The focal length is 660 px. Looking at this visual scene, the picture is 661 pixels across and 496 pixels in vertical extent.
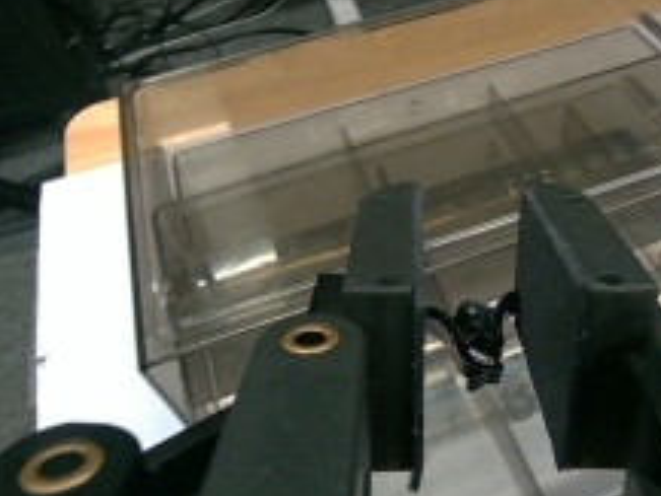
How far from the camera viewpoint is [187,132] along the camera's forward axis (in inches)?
11.40

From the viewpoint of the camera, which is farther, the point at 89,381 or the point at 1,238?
the point at 1,238

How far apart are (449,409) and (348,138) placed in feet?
0.398

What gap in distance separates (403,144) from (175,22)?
174.9cm

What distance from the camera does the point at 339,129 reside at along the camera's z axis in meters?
0.291

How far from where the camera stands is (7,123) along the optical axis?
1.555 meters

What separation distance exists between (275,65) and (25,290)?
1305 mm

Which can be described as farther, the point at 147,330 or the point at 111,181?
the point at 111,181

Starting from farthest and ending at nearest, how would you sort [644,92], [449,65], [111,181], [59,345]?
[111,181]
[59,345]
[449,65]
[644,92]

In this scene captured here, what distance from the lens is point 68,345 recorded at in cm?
33.6

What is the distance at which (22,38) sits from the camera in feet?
4.796

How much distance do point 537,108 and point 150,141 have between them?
0.518 feet

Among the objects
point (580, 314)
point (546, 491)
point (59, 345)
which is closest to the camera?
point (580, 314)

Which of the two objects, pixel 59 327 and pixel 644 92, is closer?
pixel 644 92

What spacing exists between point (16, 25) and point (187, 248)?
4.683 feet

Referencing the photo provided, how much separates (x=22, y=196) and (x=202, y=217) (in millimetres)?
1314

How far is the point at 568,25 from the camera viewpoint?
29.1 centimetres

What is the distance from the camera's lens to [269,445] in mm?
62

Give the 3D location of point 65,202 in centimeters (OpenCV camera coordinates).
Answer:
(-15.0, -2.6, 40.5)

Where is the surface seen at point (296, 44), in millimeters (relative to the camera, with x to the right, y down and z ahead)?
(-13, -84, 278)

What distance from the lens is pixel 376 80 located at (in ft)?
0.974

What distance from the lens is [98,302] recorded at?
0.351 m

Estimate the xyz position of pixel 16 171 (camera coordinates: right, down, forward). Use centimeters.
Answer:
(-68.1, -16.6, 156.7)
